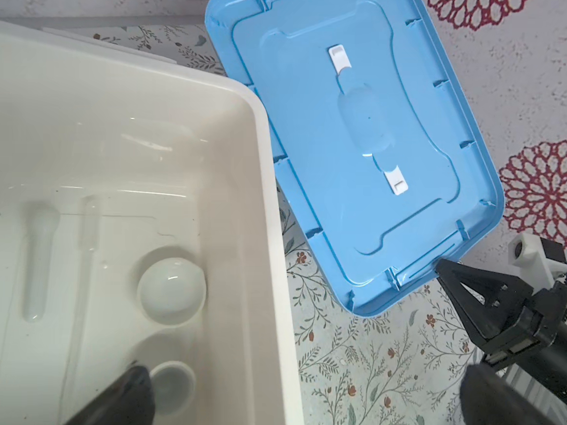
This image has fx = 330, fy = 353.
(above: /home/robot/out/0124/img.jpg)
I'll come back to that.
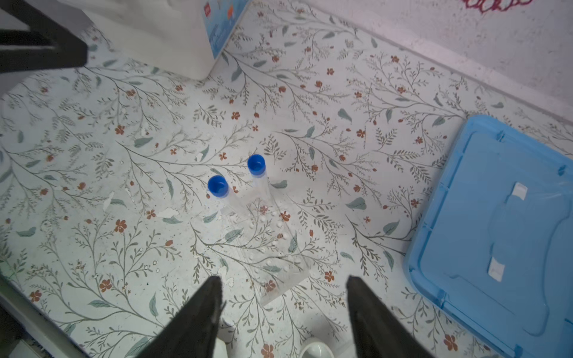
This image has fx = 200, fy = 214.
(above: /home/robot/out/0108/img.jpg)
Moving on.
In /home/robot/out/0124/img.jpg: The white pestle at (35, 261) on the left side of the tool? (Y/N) Y
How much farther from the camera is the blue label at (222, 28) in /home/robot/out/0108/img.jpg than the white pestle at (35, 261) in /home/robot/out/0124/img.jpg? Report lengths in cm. 7.1cm
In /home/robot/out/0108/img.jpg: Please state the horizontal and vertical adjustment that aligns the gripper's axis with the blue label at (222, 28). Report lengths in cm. 11.4cm to the left, then 14.9cm up
